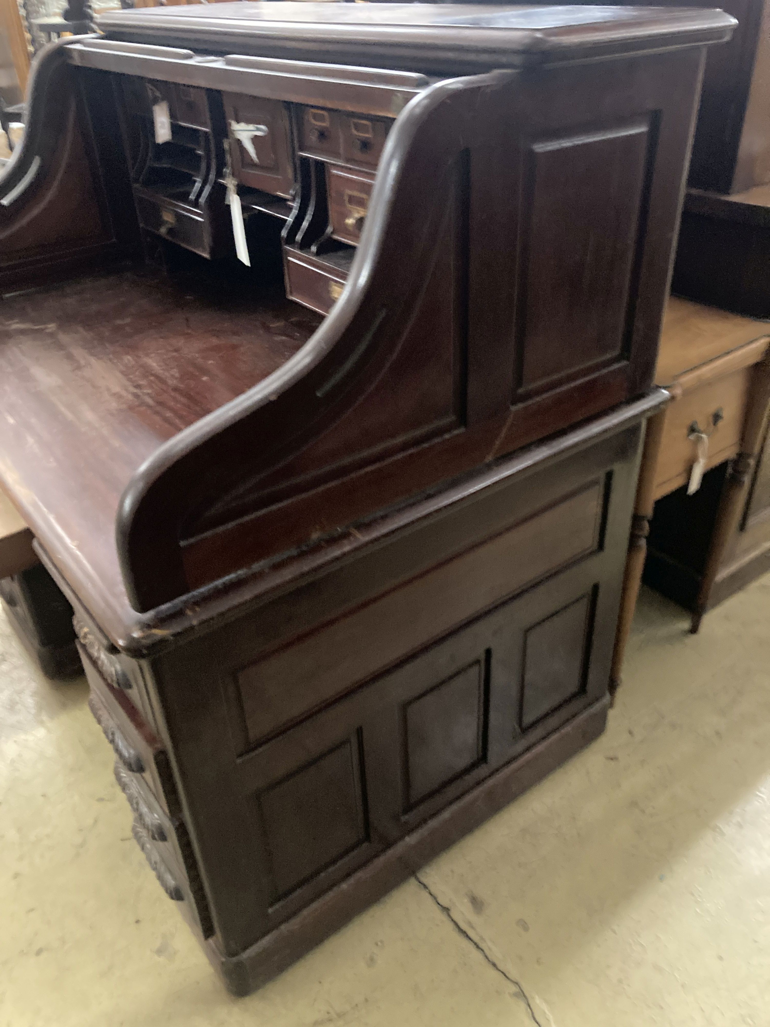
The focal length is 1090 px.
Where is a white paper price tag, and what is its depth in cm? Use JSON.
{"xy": [238, 226], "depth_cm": 146.5}
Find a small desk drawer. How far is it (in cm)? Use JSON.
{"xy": [702, 416], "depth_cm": 169.5}
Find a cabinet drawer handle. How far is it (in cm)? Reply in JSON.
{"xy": [157, 863], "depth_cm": 146.9}
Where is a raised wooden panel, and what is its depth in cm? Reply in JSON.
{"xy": [416, 614], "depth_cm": 136.9}
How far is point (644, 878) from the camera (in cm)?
160.6
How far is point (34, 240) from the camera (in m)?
1.70
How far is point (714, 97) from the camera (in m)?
1.66
